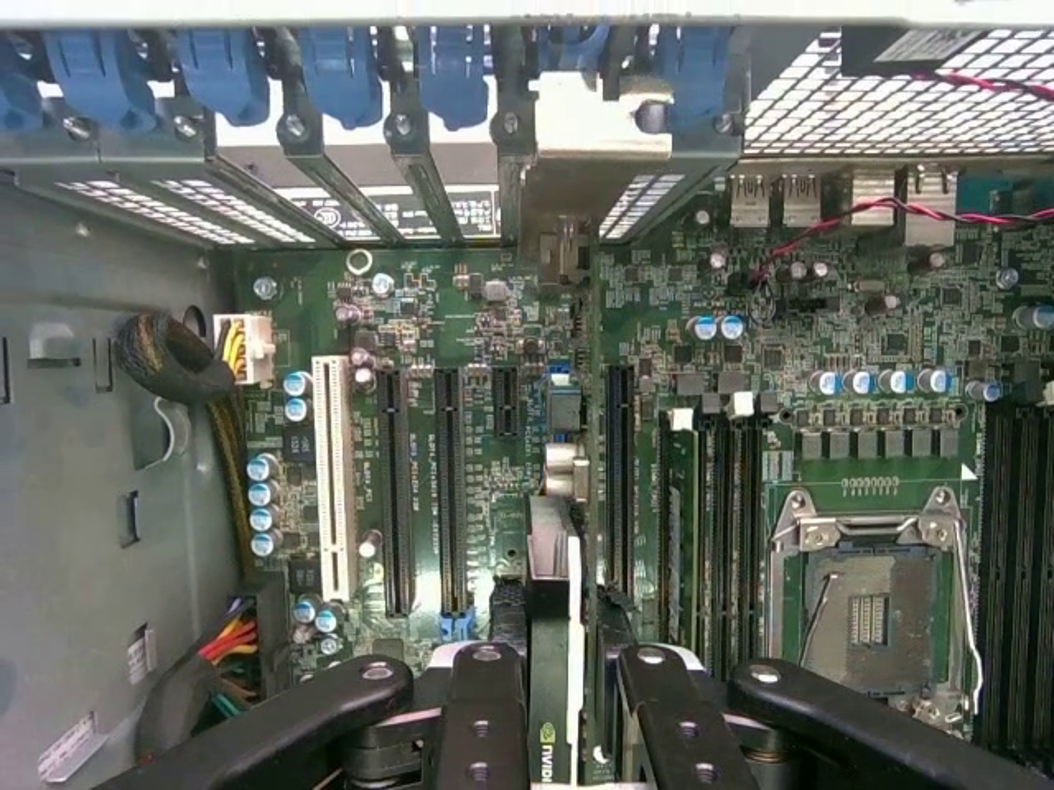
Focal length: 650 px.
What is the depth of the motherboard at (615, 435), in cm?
24.2
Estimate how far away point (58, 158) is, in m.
0.121
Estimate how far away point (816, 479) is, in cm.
24.1
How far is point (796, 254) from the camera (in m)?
0.233
